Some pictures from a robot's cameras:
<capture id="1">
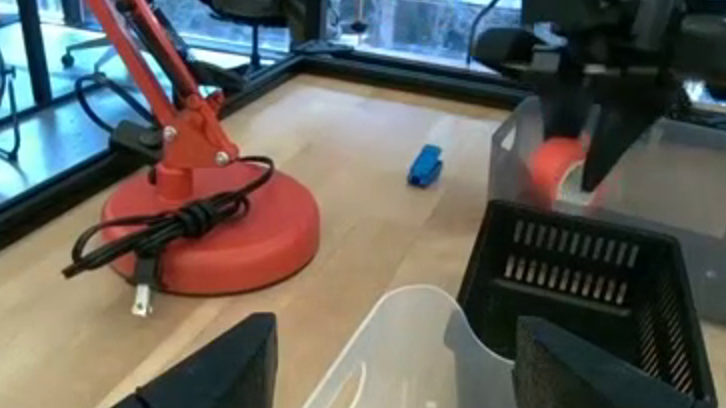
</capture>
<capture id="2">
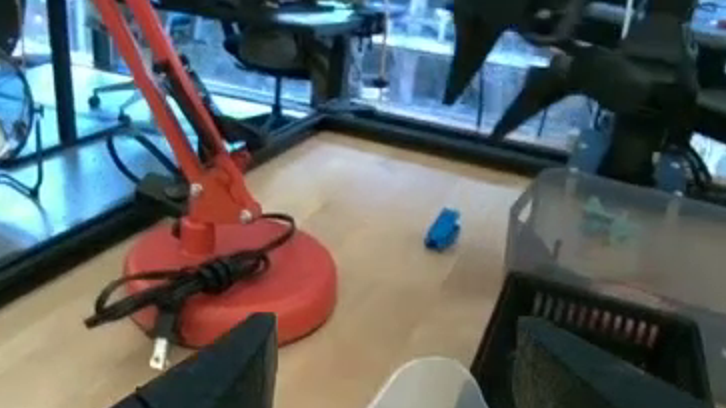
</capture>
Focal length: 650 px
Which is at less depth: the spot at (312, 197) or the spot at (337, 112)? the spot at (312, 197)
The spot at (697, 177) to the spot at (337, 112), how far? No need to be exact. 17 inches
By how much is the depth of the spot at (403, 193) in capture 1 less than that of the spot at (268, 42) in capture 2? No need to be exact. 83 inches
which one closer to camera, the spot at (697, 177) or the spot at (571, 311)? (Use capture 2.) the spot at (571, 311)
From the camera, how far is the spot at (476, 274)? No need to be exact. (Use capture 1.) 14 inches
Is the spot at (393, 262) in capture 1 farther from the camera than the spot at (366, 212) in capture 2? no
